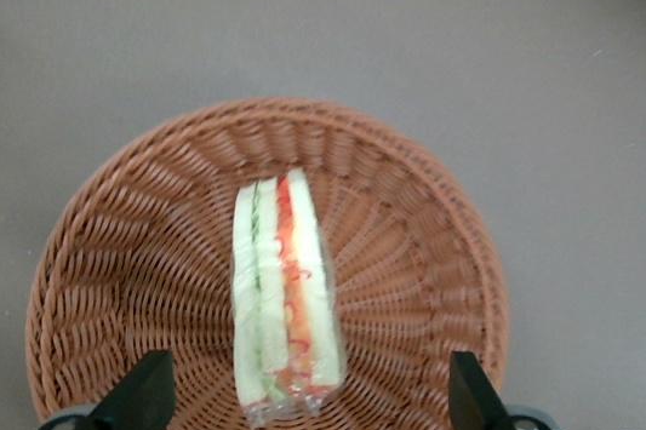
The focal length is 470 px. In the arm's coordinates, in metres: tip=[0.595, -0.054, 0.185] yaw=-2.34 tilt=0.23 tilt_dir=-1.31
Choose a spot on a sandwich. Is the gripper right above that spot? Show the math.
Sandwich: pixel (285, 294)
Going straight down, the gripper lands at: (307, 319)
Gap right in the image ≈ -0.011 m
Gap up in the image ≈ 0.011 m
Image right, in the arm's axes = (cos(yaw), sin(yaw)) = (cos(-2.34), sin(-2.34)) = (-0.696, -0.718)
Image up, in the arm's axes = (-sin(yaw), cos(yaw)) = (0.718, -0.696)
Move = gap right × image right + gap up × image up = -0.011 × (-0.696, -0.718) + 0.011 × (0.718, -0.696) = (0.016, 0.000) m
New position = tip + move = (0.595, -0.054) + (0.016, 0.000) = (0.611, -0.054) m
Distance to move = √(0.016² + 0.000²) = 0.016 m
Lined up (within 0.02 m)? 0.016 < 0.02, so yes
